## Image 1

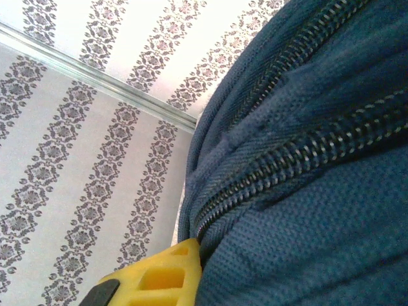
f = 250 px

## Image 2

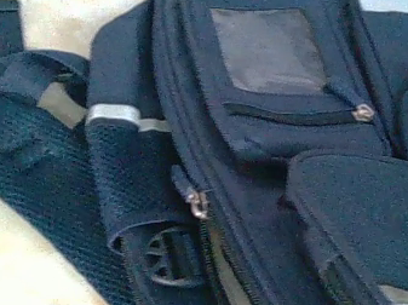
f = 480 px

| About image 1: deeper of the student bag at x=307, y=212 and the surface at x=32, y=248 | The surface at x=32, y=248. |
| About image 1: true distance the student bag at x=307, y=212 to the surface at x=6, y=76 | 79.0 centimeters. |
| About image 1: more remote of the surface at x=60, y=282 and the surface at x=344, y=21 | The surface at x=60, y=282. |
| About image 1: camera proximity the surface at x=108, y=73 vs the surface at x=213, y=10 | The surface at x=213, y=10. |
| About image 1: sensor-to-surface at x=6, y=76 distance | 62.3 centimeters. |
